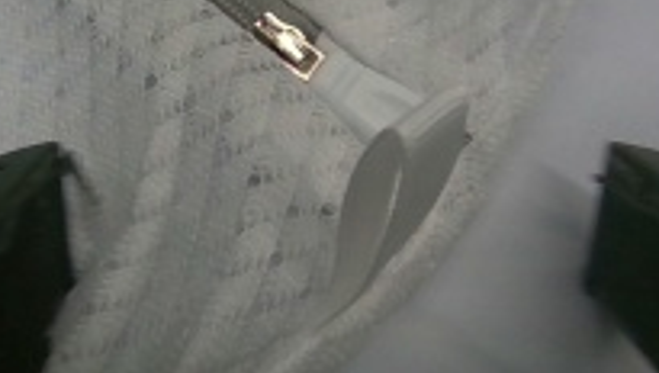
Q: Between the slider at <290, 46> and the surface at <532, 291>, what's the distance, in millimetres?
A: ~53 mm
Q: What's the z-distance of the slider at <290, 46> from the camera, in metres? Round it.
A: Roughly 0.10 m from the viewpoint.
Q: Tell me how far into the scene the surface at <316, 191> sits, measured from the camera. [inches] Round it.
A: Depth: 4 in.
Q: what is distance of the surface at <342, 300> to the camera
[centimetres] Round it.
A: Somewhere near 10 cm.
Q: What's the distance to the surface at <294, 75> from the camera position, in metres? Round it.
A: Somewhere near 0.10 m.
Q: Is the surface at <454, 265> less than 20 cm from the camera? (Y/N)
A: Y
